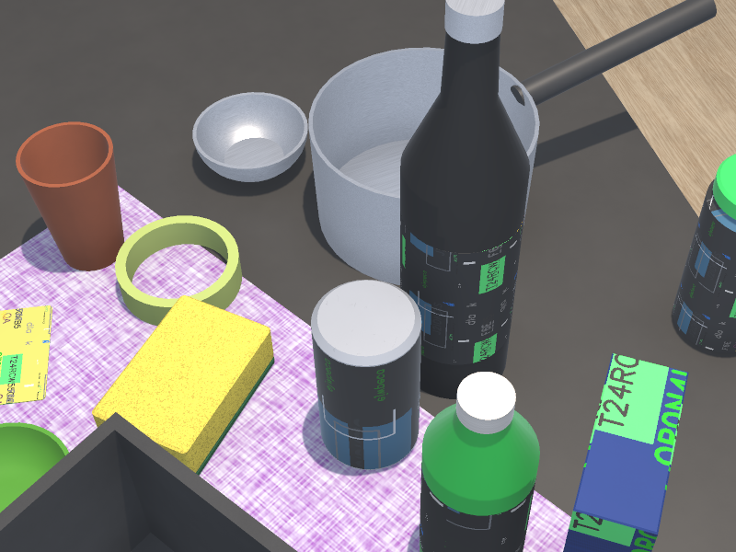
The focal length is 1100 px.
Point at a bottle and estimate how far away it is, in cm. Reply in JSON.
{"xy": [464, 207], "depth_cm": 62.2}
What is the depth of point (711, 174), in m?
1.910
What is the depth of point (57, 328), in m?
0.809
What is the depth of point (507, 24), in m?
1.043
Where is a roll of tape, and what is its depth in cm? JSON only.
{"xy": [168, 237], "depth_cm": 85.4}
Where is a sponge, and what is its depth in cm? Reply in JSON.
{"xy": [191, 379], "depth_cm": 72.9}
